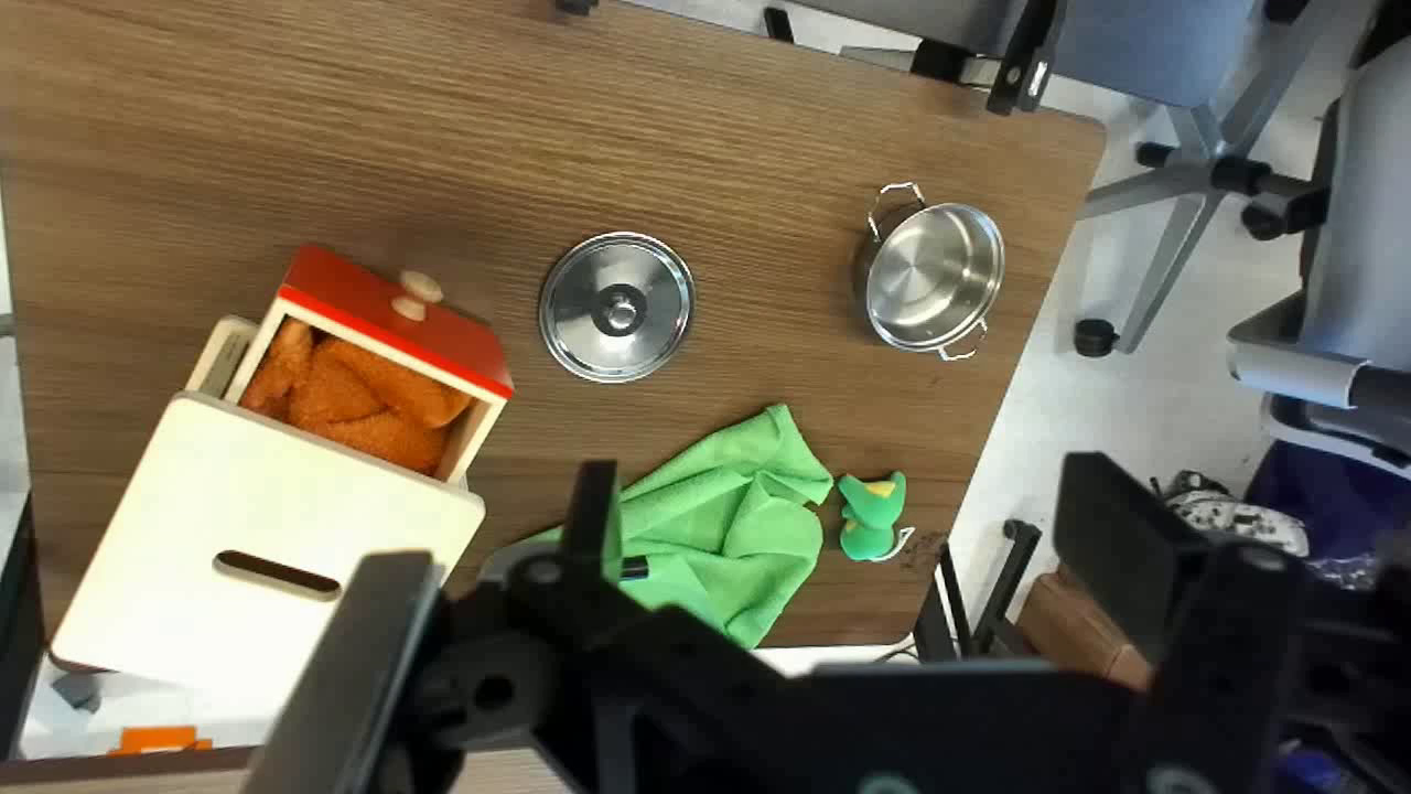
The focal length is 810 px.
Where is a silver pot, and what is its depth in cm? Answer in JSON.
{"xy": [935, 275], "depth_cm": 55.9}
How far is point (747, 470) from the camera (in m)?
0.563
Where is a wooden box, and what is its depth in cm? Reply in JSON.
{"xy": [265, 528], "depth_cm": 40.3}
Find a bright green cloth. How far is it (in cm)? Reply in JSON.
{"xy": [729, 518], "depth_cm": 58.8}
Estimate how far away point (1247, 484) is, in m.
2.011
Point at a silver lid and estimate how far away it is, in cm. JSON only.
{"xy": [618, 308], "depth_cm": 50.4}
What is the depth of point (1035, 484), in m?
1.826
